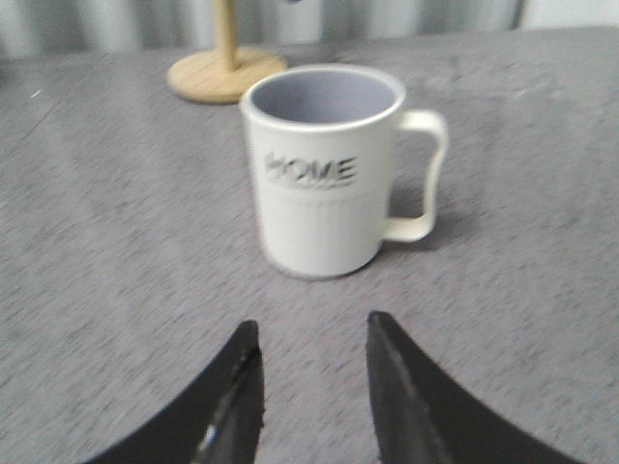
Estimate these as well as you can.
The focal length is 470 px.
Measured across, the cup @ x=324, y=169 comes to ten centimetres.
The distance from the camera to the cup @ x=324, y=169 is twenty-three centimetres.
